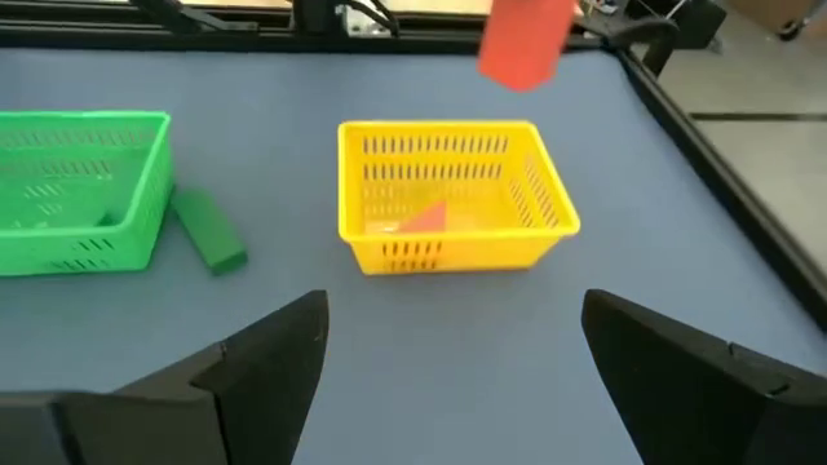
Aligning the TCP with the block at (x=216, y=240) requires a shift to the left.
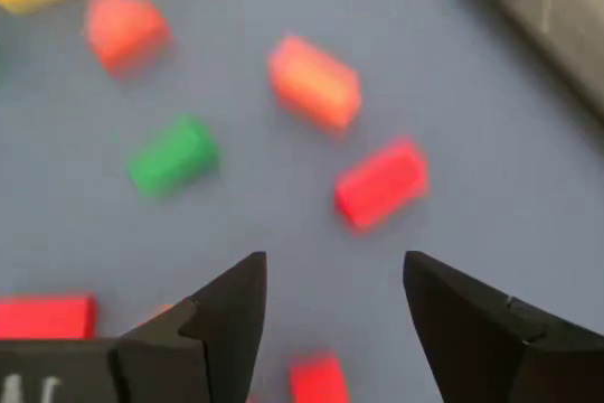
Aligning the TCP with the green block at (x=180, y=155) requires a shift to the left.
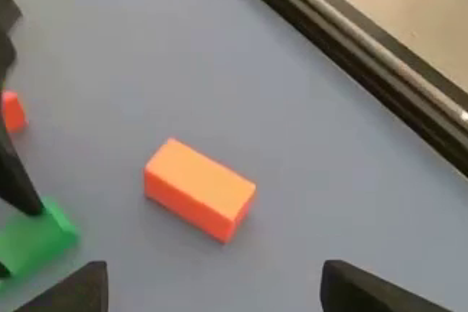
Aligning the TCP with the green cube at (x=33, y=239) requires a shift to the left.
